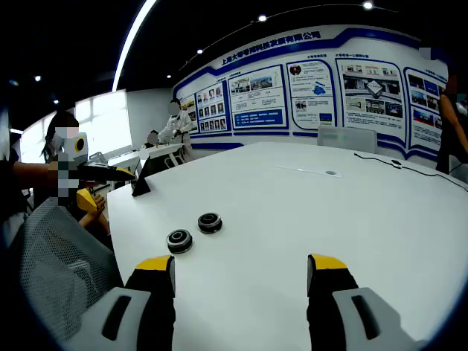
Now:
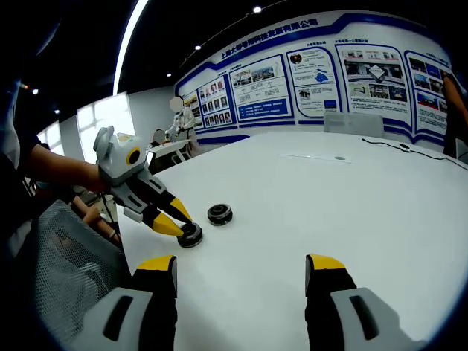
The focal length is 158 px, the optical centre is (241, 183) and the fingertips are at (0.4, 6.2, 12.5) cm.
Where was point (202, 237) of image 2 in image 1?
[192, 244]
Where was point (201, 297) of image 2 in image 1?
[192, 302]
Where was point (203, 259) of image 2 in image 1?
[193, 266]
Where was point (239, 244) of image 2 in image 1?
[228, 252]
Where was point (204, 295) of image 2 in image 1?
[196, 300]
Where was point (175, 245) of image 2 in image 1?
[165, 251]
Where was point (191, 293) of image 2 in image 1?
[183, 297]
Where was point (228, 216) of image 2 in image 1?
[218, 225]
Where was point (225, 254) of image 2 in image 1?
[215, 262]
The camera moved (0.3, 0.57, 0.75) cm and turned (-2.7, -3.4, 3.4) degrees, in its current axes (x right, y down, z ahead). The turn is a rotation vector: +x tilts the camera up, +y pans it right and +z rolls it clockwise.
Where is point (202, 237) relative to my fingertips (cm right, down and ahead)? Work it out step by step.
Same point in image 1: (192, 244)
Lens distortion: small
Without the rotation = (192, 244) rotated by (2.7, 3.4, -3.4) degrees = (206, 237)
Parallax in x = 206 - 202 = 4 px, too small to triangulate
Depth by eye ≈ 23.4 cm
Right of the camera ≈ -6.1 cm
Down from the camera ≈ 8.6 cm
From the fingertips = (right, down, depth) - fingertips = (-6.1, 8.6, 23.4) - (0.4, 6.2, 12.5) = (-6.5, 2.4, 10.9) cm
Would the fingertips close on that exact spot? no
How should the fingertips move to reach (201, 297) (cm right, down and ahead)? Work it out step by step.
Same point in image 1: (192, 302)
Lens distortion: too large to triangulate
Depth by eye ≈ 13.8 cm
Right of the camera ≈ -4.5 cm
Down from the camera ≈ 12.8 cm
From the fingertips = (right, down, depth) - fingertips = (-4.5, 12.8, 13.8) - (0.4, 6.2, 12.5) = (-4.9, 6.6, 1.3) cm
Would the fingertips close on that exact spot? no
